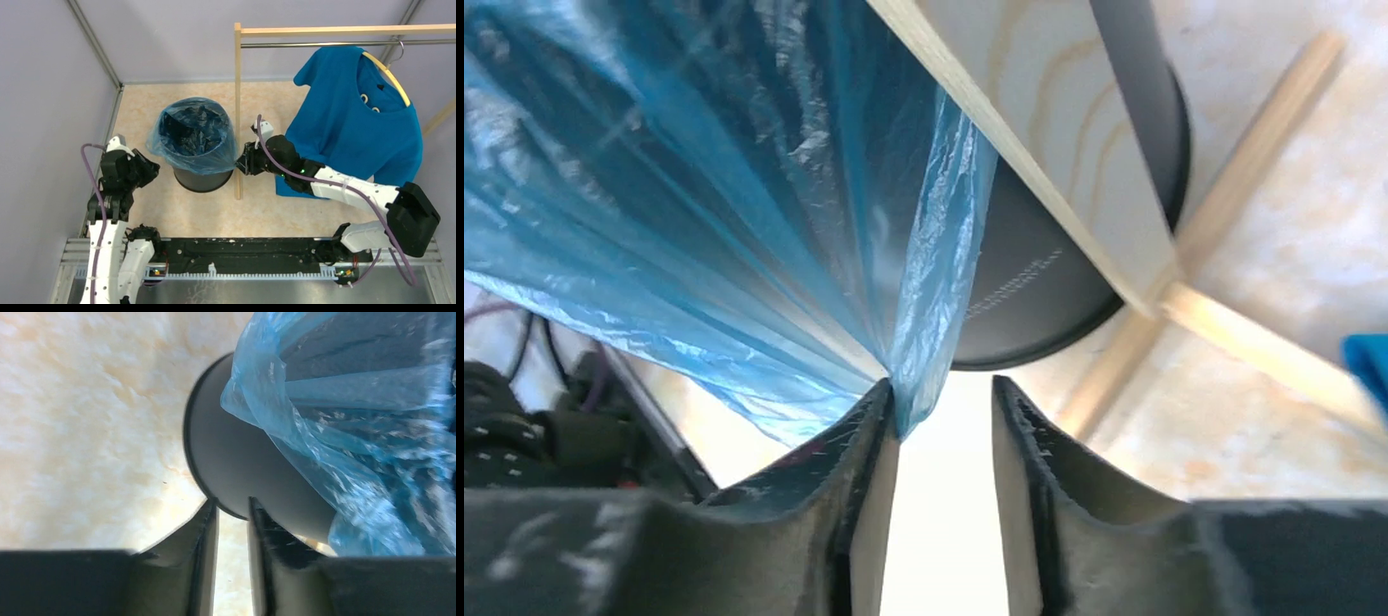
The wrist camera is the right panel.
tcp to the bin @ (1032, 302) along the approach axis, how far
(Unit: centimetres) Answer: 7.3
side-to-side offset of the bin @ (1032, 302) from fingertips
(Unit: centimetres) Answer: right: 3.4
